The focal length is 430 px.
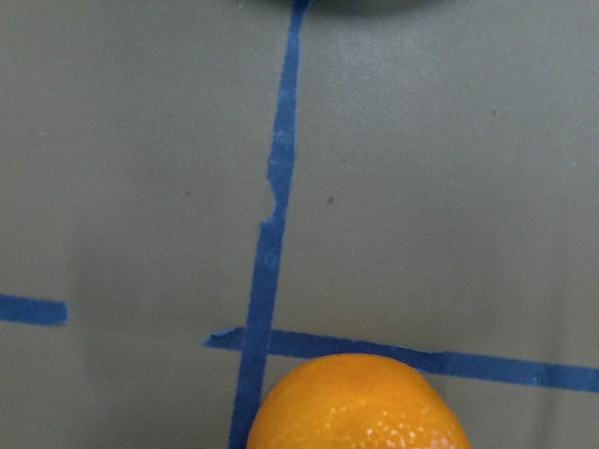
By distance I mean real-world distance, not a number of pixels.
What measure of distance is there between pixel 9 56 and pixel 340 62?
0.408 ft

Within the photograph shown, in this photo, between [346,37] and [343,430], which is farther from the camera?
[346,37]

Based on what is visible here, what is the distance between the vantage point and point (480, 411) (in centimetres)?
16.9

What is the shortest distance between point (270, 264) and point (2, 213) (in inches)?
4.00

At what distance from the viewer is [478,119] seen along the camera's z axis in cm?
17.0

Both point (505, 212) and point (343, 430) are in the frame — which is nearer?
point (343, 430)

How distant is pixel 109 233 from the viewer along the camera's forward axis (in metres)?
0.163

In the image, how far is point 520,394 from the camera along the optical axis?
0.557 feet

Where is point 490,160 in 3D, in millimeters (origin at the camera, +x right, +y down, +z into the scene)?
(75, -25, 170)

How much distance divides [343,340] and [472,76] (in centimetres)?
11.5

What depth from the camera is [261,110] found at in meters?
0.166

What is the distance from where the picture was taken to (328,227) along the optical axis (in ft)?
0.547

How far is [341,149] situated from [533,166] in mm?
77

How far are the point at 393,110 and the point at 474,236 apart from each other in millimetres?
58

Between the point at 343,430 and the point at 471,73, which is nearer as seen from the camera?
the point at 343,430

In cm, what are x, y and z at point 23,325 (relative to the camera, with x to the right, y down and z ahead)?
(-10.3, 3.8, 16.1)

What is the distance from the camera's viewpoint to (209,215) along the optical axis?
0.164 m

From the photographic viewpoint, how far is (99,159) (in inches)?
6.40

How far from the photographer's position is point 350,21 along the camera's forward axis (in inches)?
6.61

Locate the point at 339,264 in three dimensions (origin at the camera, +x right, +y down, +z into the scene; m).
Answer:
(0.015, 0.016, 0.167)

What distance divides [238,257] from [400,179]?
0.228 feet
